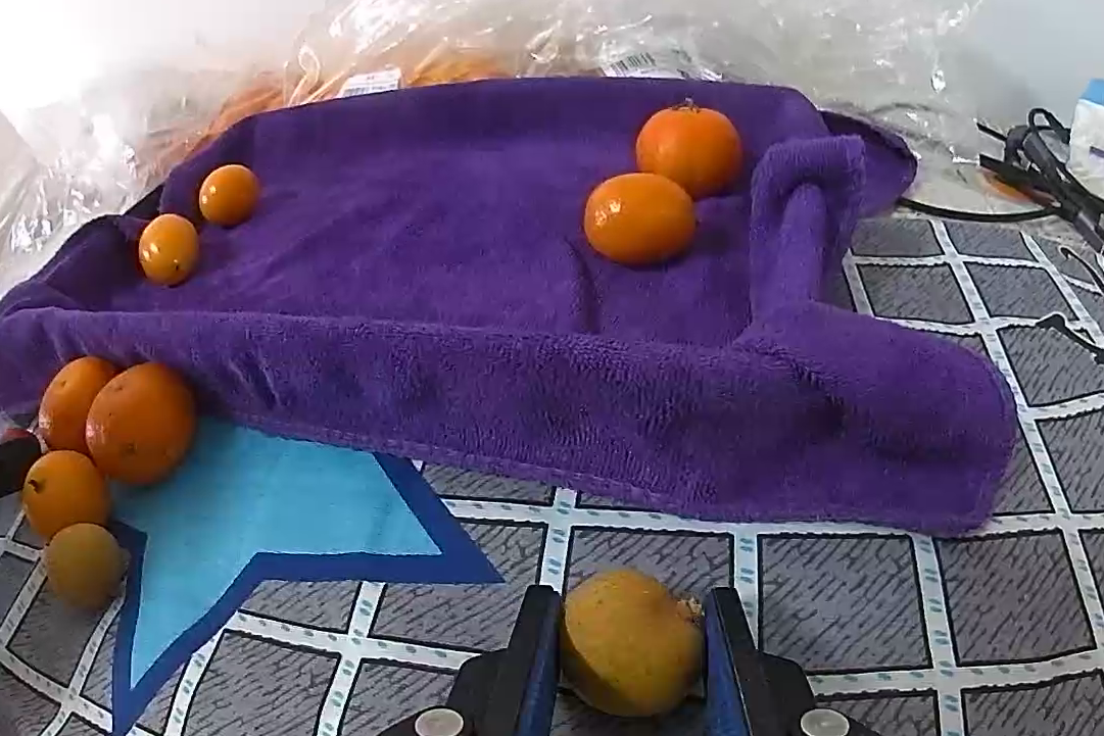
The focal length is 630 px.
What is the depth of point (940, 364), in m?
0.12
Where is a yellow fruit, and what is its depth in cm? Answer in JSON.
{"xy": [632, 642], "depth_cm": 10.4}
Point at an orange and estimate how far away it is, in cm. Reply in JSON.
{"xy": [638, 218], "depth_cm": 19.2}
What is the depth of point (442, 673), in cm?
12.1
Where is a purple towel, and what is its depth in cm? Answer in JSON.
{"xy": [412, 292], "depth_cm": 20.3}
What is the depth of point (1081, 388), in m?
0.15
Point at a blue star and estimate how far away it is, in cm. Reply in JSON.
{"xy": [252, 508], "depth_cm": 15.2}
